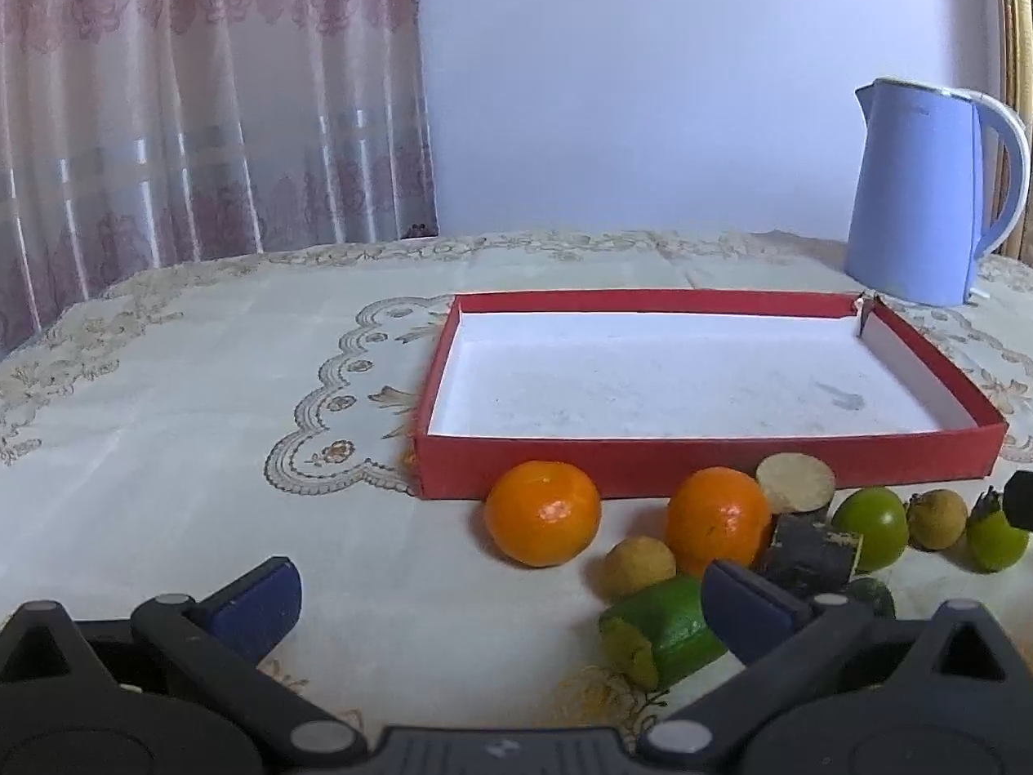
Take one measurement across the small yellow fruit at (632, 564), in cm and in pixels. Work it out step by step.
Real size ≈ 2.7 cm
Opposite edges: (602, 577), (669, 549)
Size in the image = sqrt((669 - 602)^2 + (577 - 549)^2) = 73 px
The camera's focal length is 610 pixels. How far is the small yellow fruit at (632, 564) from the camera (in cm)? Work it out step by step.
Depth = focal length * real size / size in the image = 610 * 2.7 / 73 = 22.6 cm
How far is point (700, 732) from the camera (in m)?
0.061
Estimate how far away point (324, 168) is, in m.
1.156
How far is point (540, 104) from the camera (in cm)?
119.5
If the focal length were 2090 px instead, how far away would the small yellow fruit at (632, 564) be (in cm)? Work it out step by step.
Depth = focal length * real size / size in the image = 2090 * 2.7 / 73 = 77.3 cm
